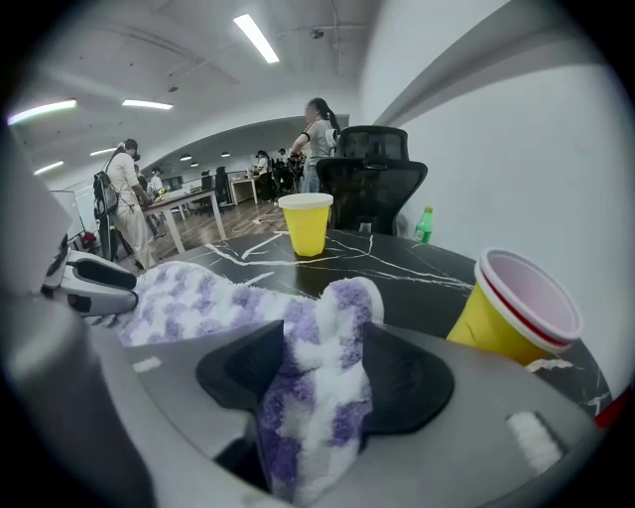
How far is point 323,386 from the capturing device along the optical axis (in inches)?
2.94

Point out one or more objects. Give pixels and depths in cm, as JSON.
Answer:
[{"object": "black office chair", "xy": [373, 179], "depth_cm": 61.5}, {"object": "green bottle", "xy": [424, 227], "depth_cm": 47.7}, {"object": "towel", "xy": [322, 337], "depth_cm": 9.9}]

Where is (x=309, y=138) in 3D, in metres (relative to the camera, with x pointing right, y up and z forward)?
(-0.109, 0.961, 1.130)

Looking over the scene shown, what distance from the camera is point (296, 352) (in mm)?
97

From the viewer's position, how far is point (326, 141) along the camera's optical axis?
1160mm

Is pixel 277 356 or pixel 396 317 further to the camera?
pixel 396 317

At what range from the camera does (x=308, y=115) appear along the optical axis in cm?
113.0

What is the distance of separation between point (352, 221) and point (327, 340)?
0.83 metres

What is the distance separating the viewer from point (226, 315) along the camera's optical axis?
4.77 inches

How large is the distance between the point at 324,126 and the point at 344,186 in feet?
2.86

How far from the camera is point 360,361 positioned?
0.304 feet

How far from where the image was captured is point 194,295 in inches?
5.39

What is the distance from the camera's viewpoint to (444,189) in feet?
2.33

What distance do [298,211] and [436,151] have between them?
3.670 ft

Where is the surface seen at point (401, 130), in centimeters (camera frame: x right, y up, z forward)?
(32.9, 48.4, 47.4)

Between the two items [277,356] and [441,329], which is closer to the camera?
[277,356]

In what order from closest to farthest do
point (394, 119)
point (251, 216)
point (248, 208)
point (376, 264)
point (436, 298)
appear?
point (436, 298)
point (376, 264)
point (394, 119)
point (251, 216)
point (248, 208)
